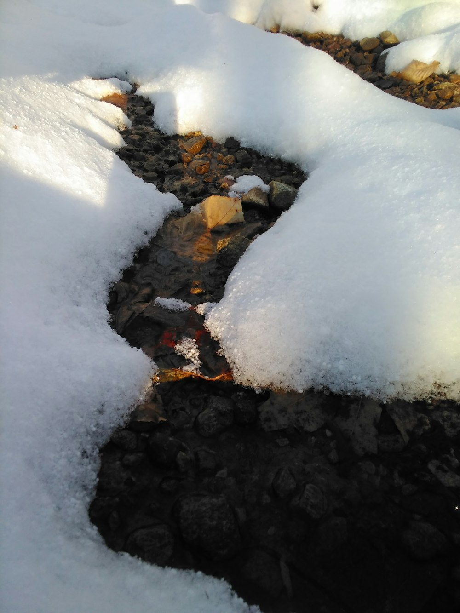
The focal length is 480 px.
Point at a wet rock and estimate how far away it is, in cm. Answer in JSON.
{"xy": [208, 525], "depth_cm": 54.4}
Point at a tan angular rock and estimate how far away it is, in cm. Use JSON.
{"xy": [220, 211], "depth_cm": 92.1}
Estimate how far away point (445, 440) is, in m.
0.62
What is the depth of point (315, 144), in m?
1.04
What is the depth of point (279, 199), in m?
0.93
